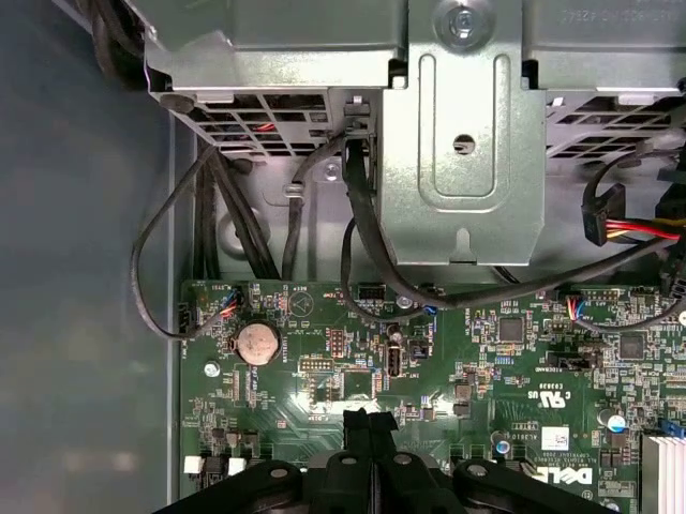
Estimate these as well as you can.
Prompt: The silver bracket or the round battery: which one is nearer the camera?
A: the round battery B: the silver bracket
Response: B: the silver bracket

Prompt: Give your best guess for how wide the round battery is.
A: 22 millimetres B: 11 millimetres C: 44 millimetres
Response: A: 22 millimetres

